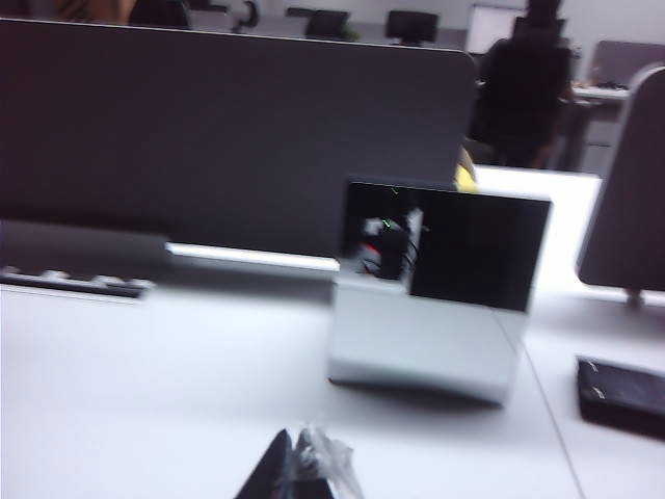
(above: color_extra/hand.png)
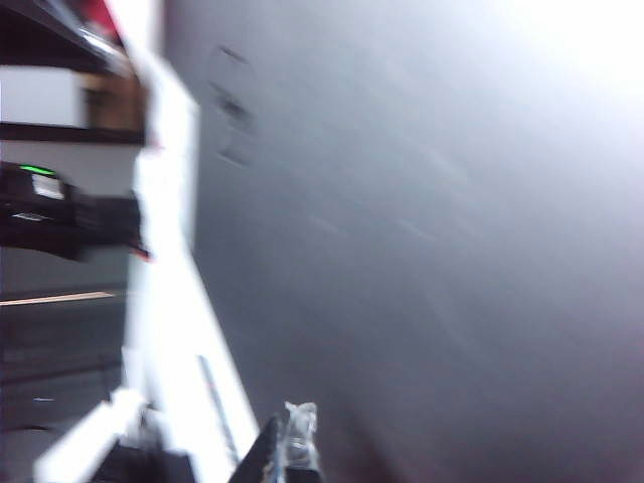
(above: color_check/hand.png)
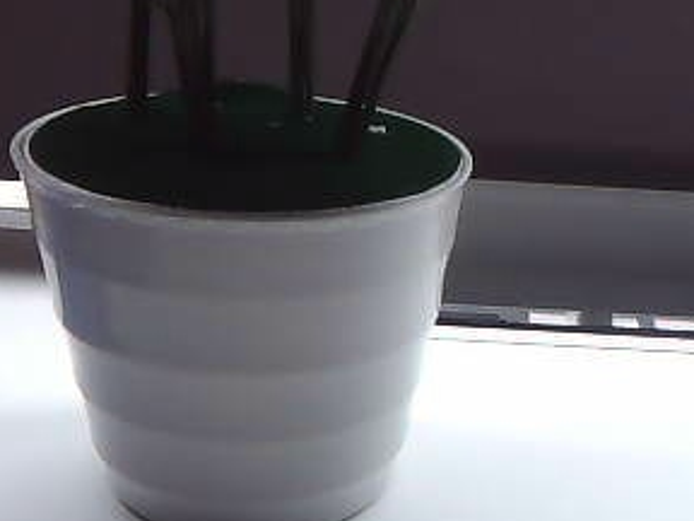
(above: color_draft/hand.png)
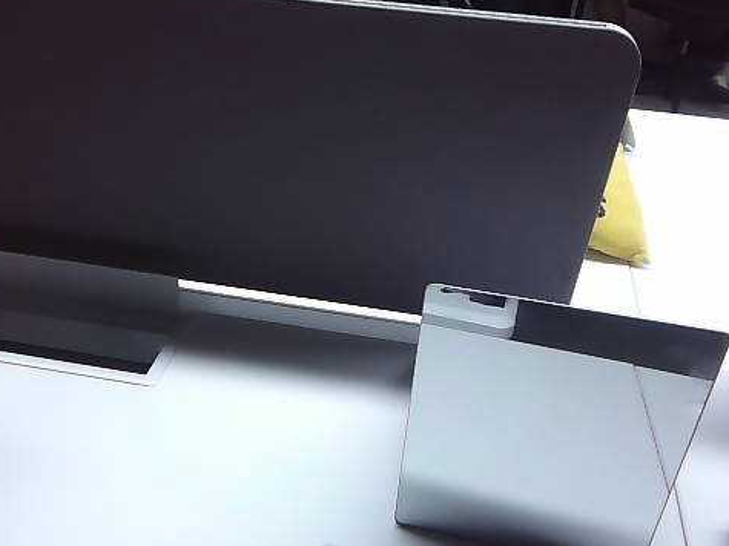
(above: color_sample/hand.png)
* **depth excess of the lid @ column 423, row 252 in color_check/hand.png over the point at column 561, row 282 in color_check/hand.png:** 3.5 centimetres
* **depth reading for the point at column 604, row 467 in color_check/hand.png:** 8.6 centimetres
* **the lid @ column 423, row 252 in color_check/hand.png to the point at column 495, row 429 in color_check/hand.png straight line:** 4.7 centimetres
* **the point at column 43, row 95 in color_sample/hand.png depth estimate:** 69.9 centimetres
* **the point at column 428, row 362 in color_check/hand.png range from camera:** 12.8 centimetres
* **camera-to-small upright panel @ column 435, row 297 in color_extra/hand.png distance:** 48.4 centimetres
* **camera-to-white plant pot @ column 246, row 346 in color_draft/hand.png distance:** 35.4 centimetres
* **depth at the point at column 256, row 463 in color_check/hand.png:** 8.2 centimetres
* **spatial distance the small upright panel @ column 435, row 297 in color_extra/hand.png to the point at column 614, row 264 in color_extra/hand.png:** 40.0 centimetres
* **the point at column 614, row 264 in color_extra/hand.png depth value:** 72.2 centimetres
